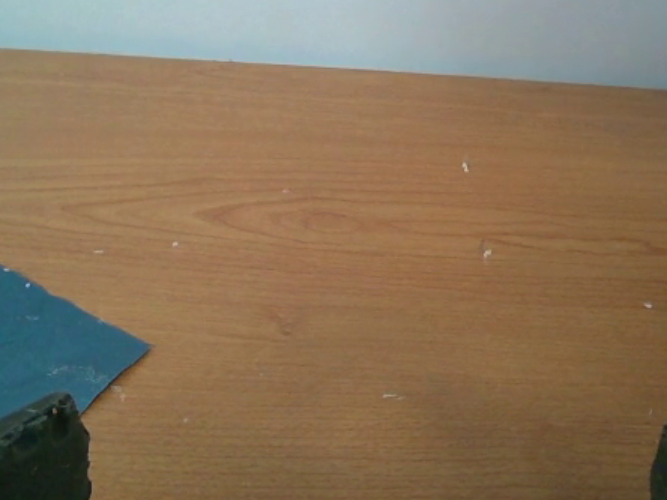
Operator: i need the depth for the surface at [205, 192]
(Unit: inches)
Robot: 12.7 inches.
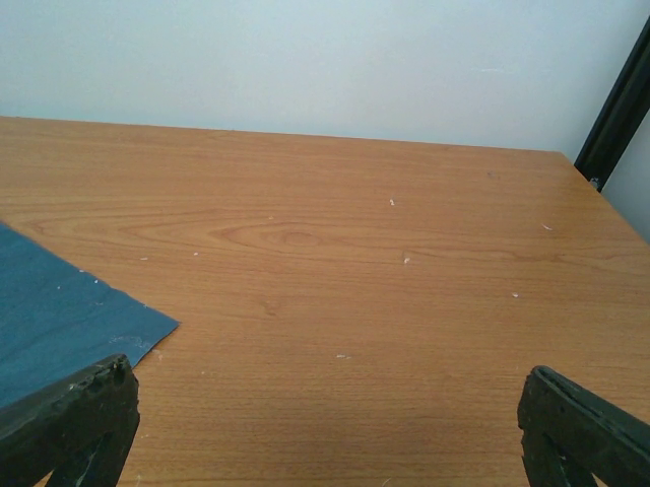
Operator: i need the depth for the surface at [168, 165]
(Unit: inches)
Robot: 14.9 inches.
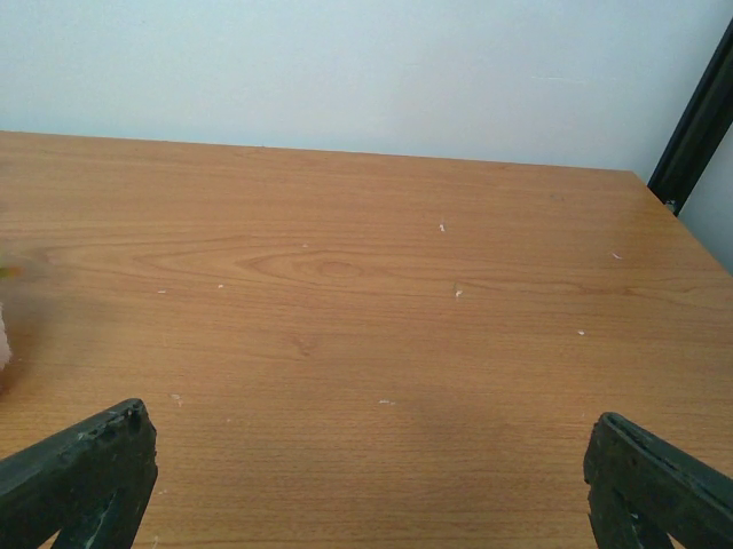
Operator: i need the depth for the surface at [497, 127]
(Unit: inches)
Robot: 17.4 inches.
